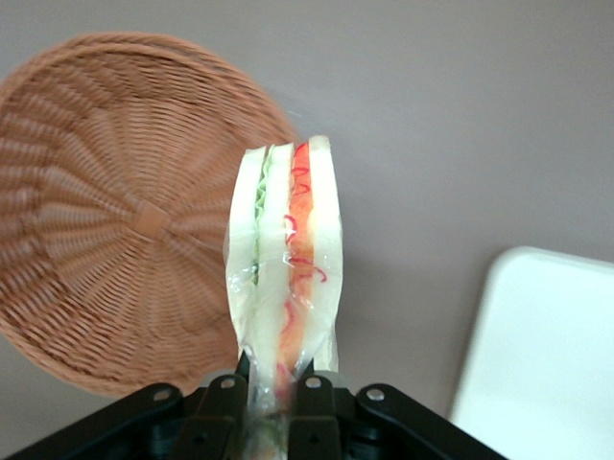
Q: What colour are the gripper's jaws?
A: The gripper's jaws are black.
Q: What's the as-the-crow-flies distance from the point at [556, 356] to the sandwich at [287, 259], in meters? Round it.
A: 0.35 m.
Q: Is the surface at [457, 358] at less than 0.5 m from the camera?
A: Yes.
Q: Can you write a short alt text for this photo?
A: A robot gripper holds a wrapped sandwich above a grey surface, with a round woven basket and a white object nearby.
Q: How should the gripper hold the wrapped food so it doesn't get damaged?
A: Grip it gently, because squeezing too hard could crush it.
Q: Need to know if the point at [556, 356] is further from the camera than the sandwich at [287, 259].
A: Yes.
Q: The reddish-brown wicker basket at [115, 220] and the surface at [246, 103]: which of them is farther from the lens?
A: The reddish-brown wicker basket at [115, 220].
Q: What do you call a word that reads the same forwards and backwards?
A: A palindrome
